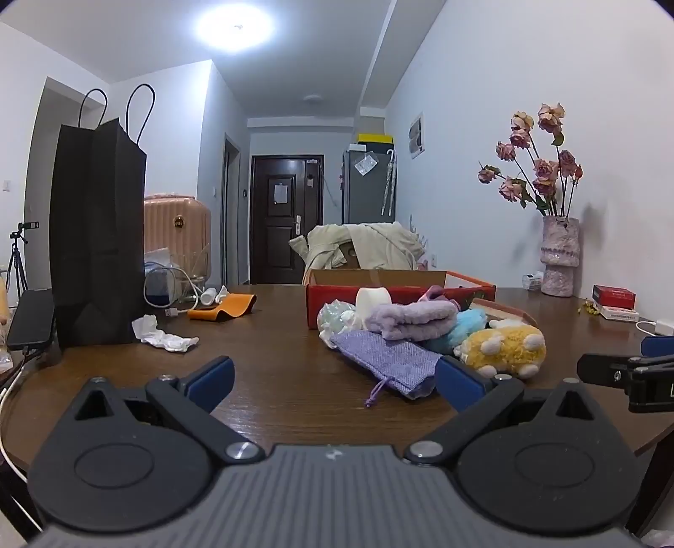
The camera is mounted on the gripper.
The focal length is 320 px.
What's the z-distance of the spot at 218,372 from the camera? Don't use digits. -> twelve centimetres
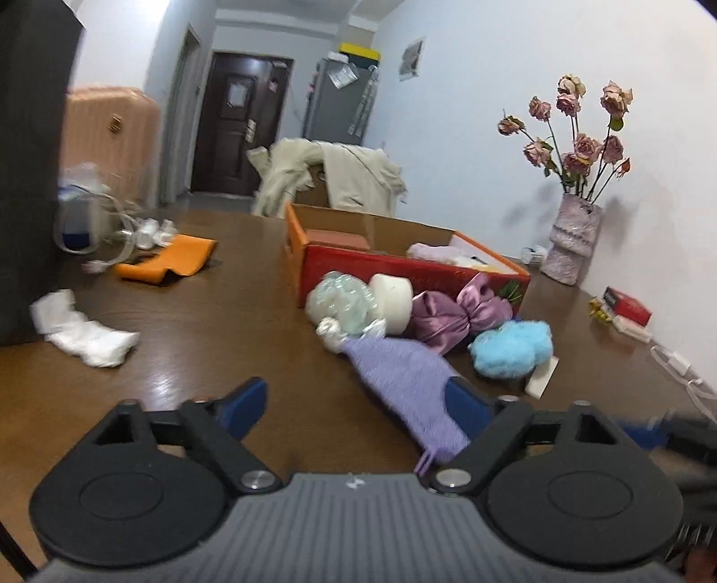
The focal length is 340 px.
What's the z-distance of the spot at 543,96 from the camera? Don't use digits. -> ninety-two centimetres
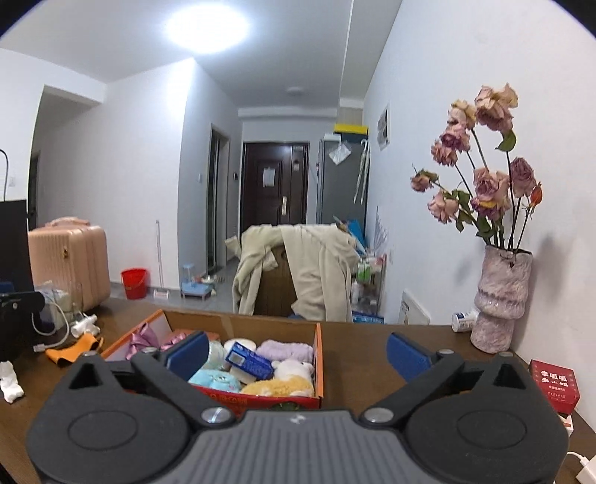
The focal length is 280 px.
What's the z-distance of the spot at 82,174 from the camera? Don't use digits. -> two hundred sixty-one centimetres
